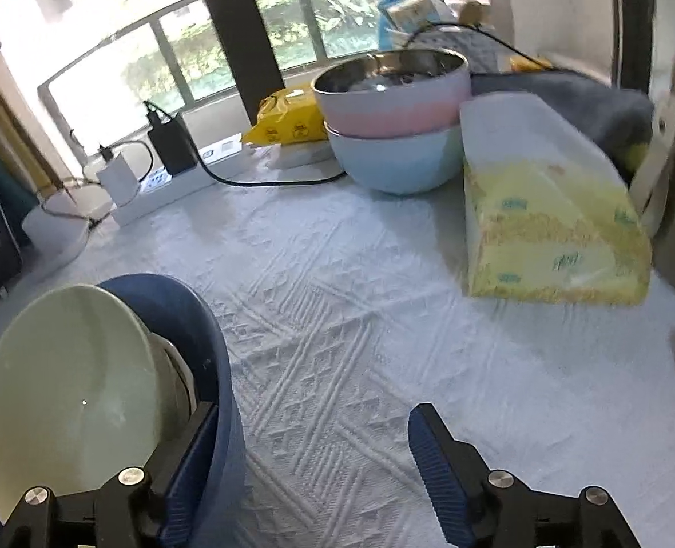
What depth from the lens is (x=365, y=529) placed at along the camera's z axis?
12.7cm

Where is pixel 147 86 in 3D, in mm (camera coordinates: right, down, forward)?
(-1008, -1072, 1531)

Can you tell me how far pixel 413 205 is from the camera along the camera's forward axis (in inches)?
10.81

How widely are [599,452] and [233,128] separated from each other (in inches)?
78.62

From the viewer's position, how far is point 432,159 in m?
0.230

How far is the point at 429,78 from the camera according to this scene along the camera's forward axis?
245mm

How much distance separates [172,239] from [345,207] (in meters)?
0.177

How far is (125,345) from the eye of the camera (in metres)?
0.119

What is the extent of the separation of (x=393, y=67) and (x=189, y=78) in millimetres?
1813

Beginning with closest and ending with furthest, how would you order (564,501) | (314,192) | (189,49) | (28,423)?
(564,501), (28,423), (314,192), (189,49)

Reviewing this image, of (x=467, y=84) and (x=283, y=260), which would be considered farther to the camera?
(x=283, y=260)

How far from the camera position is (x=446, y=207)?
0.264m

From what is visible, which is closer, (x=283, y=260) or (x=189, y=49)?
(x=283, y=260)

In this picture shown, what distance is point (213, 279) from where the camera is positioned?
0.881ft

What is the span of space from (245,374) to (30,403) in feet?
0.418

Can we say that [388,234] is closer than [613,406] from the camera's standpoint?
No

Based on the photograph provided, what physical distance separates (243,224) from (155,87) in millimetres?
1831

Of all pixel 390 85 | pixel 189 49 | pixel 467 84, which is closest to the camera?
pixel 467 84

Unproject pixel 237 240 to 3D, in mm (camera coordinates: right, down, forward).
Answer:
(-86, -30, 298)

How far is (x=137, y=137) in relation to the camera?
1.713m

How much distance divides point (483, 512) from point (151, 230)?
0.393 metres

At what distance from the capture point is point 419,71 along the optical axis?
0.813 feet

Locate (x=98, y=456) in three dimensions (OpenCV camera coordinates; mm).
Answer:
(-104, 77, 112)
